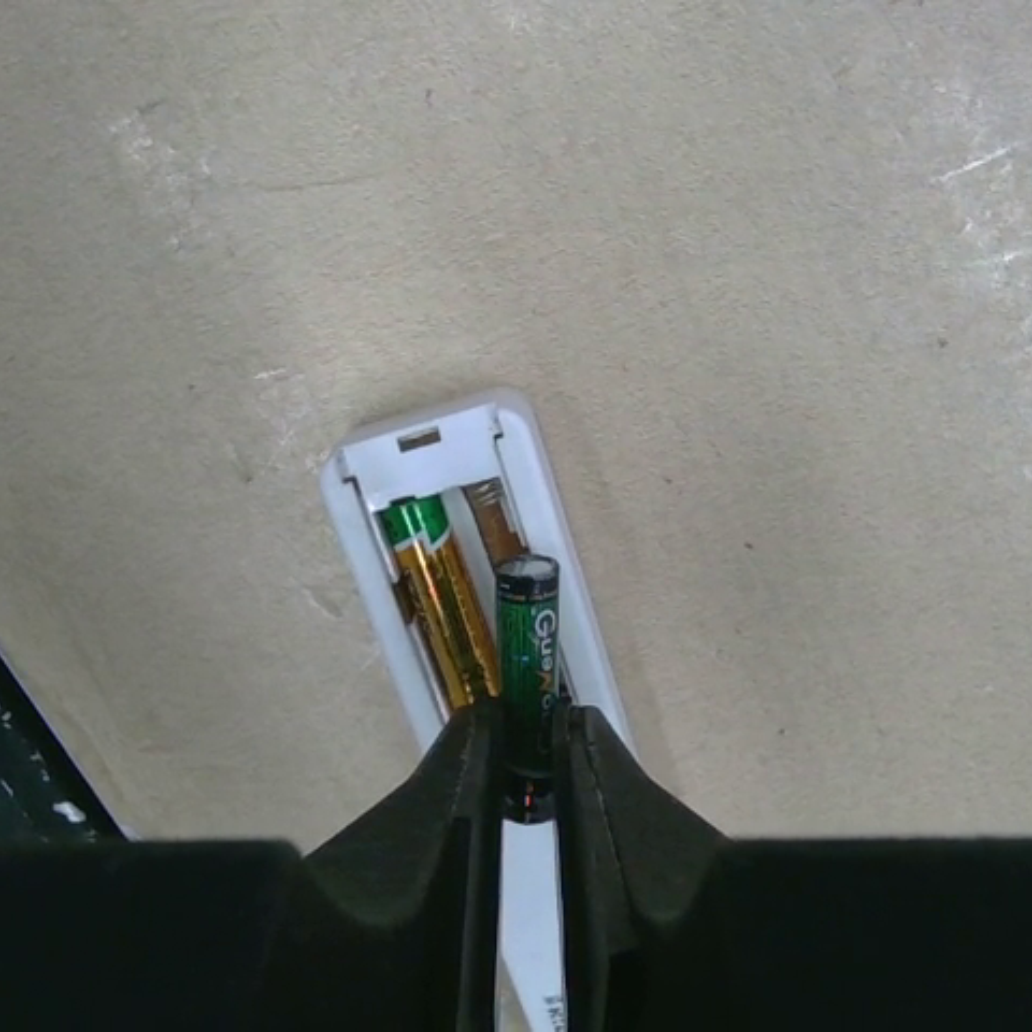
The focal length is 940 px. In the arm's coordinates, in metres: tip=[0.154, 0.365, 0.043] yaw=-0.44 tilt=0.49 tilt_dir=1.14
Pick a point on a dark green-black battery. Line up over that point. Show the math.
Dark green-black battery: at (529, 570)
Where the gripper would land: (533, 616)
Offset right in the picture: about -0.001 m
Offset up in the picture: about 0.025 m
Picture right, in the arm's axes = (cos(yaw), sin(yaw)) = (cos(-0.44), sin(-0.44)) = (0.905, -0.426)
Picture up, in the arm's axes = (-sin(yaw), cos(yaw)) = (0.426, 0.905)
Move = offset right * picture right + offset up * picture up = -0.001 * (0.905, -0.426) + 0.025 * (0.426, 0.905) = (0.010, 0.023) m
Target = tip + move = (0.154, 0.365) + (0.010, 0.023) = (0.164, 0.388) m
Length of the move = sqrt(0.010^2 + 0.023^2) = 0.025 m
Lined up already (within 0.02 m)? 0.025 >= 0.02, so no
